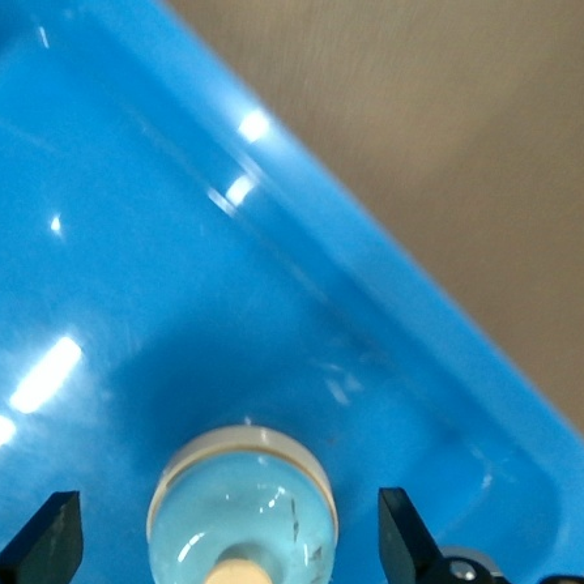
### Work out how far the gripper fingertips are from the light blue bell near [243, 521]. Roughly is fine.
2cm

